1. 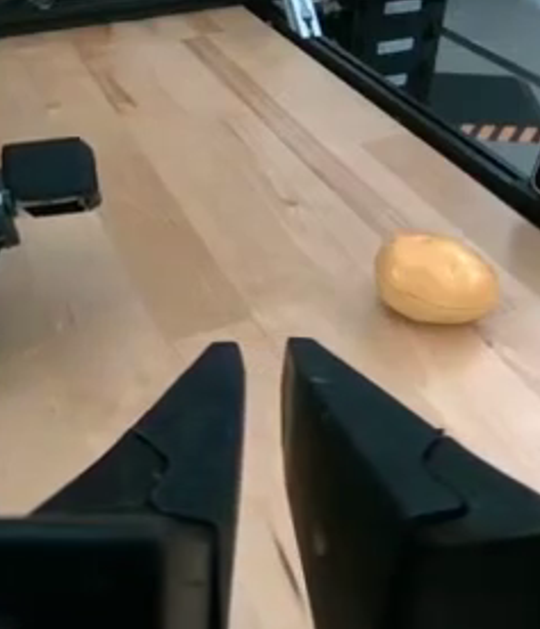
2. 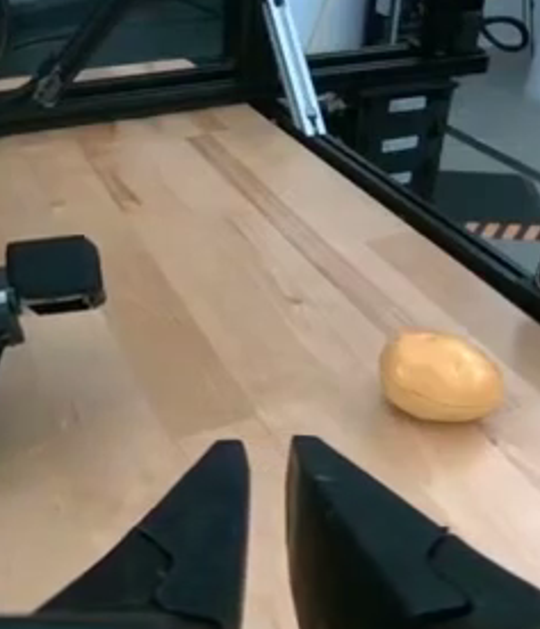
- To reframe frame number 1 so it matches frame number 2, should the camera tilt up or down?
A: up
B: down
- A: up
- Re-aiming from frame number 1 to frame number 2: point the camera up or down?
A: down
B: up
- B: up
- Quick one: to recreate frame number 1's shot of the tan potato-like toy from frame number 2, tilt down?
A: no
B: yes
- B: yes
